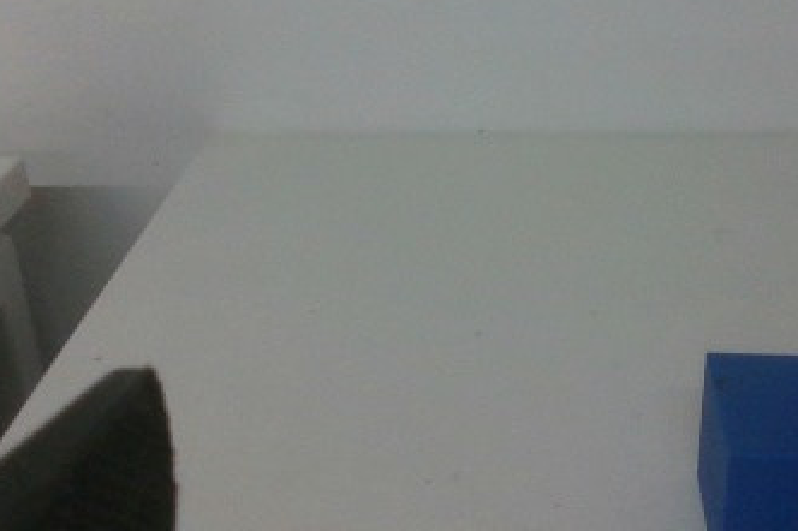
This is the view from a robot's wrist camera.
**Question:** What distance along the pointing axis separates the jaws from the blue cube located at (767, 467)? Roughly is fine.
**Answer:** About 0.15 m.

**Question:** Is the blue cube located at (767, 467) to your left, gripper-wise? Yes or no?
**Answer:** no

